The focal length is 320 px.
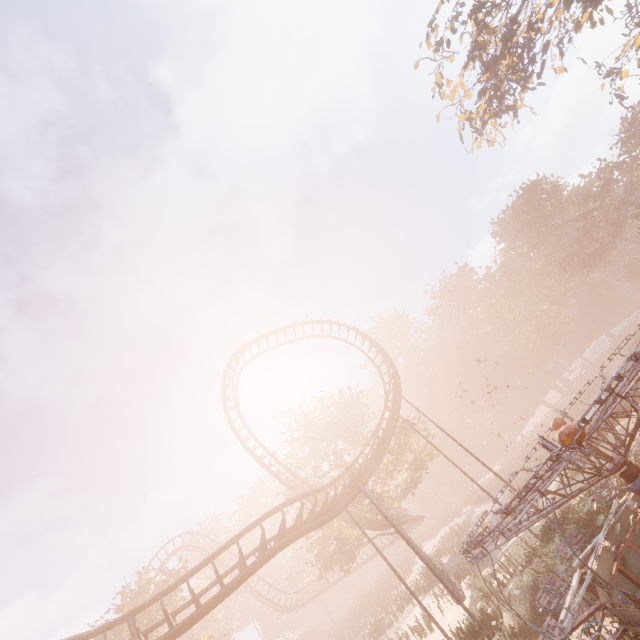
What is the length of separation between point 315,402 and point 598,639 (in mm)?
29067

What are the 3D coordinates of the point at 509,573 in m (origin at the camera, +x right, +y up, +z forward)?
(11.71, -15.67, 19.78)

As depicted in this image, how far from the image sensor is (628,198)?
49844 mm

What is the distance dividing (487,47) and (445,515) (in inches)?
2384

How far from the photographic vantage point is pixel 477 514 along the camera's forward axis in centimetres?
4256

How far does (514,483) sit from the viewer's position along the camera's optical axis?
133 ft

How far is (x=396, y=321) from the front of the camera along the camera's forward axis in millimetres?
78500

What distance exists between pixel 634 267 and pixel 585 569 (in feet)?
210

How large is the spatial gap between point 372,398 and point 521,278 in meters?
46.3

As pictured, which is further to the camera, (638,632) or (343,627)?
(343,627)

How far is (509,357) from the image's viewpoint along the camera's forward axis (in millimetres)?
59438

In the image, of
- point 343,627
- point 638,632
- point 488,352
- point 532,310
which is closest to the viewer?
point 638,632

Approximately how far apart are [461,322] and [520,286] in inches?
533

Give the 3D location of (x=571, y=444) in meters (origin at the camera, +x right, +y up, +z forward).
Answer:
(5.25, -2.60, 6.68)

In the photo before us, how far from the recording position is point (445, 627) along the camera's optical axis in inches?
890

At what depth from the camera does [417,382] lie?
67.5m

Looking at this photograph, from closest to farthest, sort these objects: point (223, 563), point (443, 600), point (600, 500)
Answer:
point (600, 500)
point (443, 600)
point (223, 563)

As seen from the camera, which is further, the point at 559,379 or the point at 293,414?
the point at 559,379

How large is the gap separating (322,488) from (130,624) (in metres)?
8.25

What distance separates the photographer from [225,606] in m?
56.1

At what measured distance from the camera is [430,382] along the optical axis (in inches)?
2751

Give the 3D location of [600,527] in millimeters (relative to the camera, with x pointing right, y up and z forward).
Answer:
(11964, -8850, 13648)

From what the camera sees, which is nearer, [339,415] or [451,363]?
[339,415]
